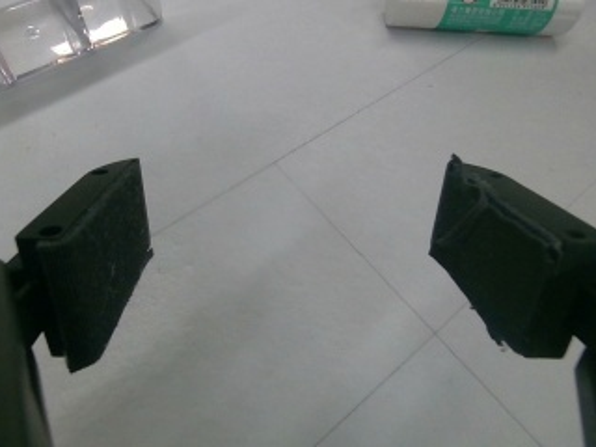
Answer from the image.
Camera-wise, the organizer @ 17,43 or point 583,295, which is closer? Answer: point 583,295
What's the distance to point 336,298 from the camera position, in cm? Leave out the unit. Answer: 15.1
What depth does the camera see point 503,427 at, in cm? Leave out the unit. Answer: 13.7
Is point 576,99 or is point 395,276 the farther one from the camera? Answer: point 576,99
What's the depth of point 488,189 in this frame, in cm? Leave out the unit. Answer: 9.3
Can you estimate how far the organizer @ 17,43 is from point 336,298, in cm? Leave out the unit. Answer: 20.3
